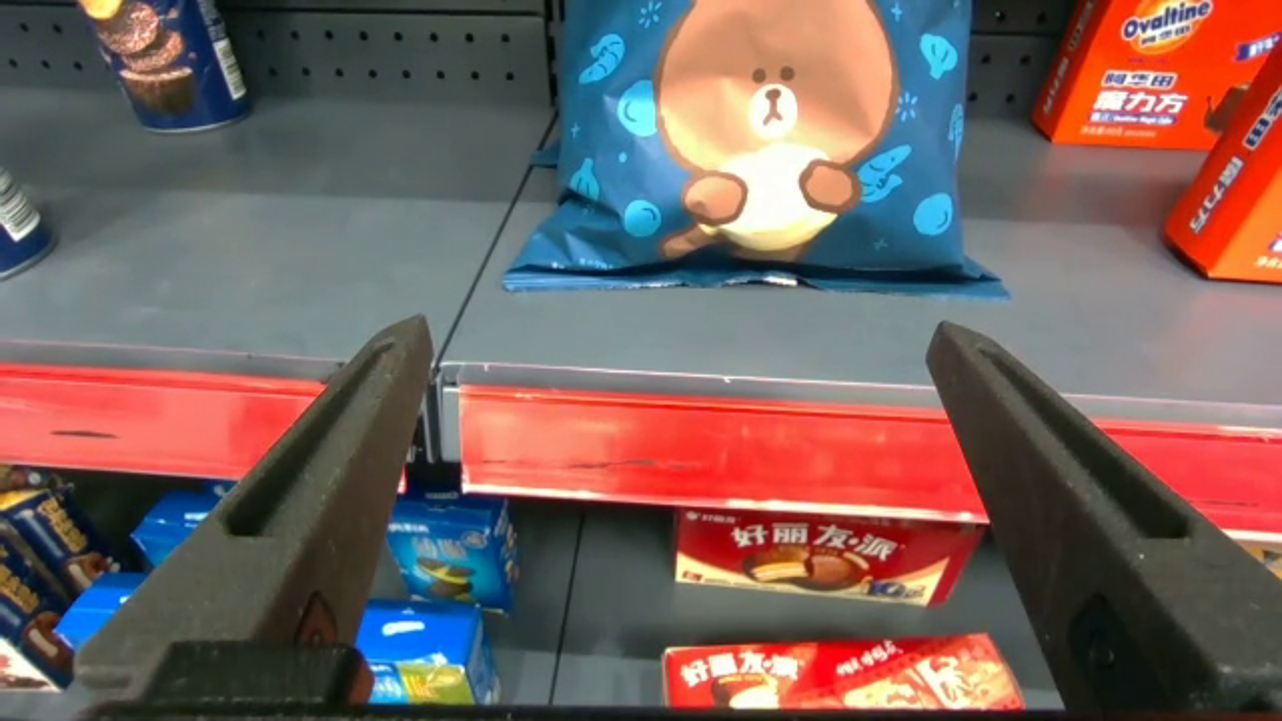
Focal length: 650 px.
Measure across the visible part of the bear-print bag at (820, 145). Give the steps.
Actual span ≈ 16.0 cm
Edge pixels: (561, 142), (960, 147)
Span in pixels = √((960 - 561)² + (147 - 142)²) = 399 px
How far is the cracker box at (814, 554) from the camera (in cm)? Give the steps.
Actual span ≈ 24.7 cm
Edge pixels: (677, 544), (965, 566)
Span in pixels = √((965 - 677)² + (566 - 544)²) = 289 px
Distance = focal length × actual span / span in pixels = 650 × 24.7 / 289 = 55.6 cm
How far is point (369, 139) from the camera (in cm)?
41.8
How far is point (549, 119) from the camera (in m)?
0.445
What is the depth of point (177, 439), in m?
0.256
